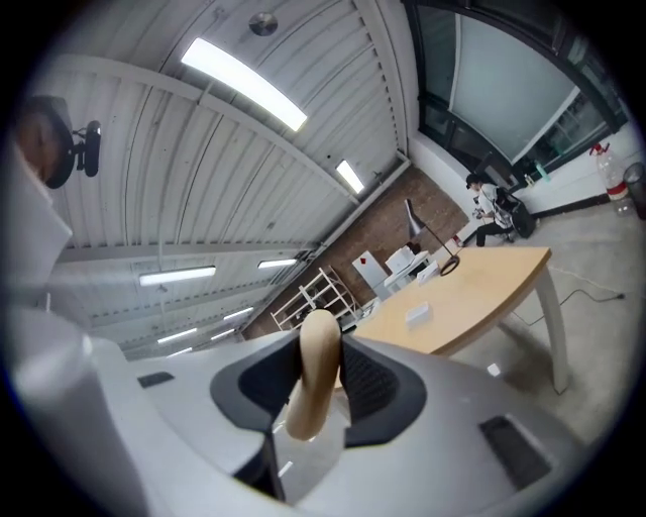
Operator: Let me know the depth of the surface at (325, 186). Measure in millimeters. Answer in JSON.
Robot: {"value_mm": 2940}
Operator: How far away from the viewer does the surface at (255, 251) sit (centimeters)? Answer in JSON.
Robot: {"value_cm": 294.3}
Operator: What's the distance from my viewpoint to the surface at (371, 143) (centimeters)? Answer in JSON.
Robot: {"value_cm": 256.4}
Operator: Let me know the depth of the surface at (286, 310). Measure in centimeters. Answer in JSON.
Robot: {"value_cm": 559.9}
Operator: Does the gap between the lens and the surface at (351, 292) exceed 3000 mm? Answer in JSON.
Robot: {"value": true}
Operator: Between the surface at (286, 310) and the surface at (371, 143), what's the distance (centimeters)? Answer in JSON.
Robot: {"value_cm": 582.2}
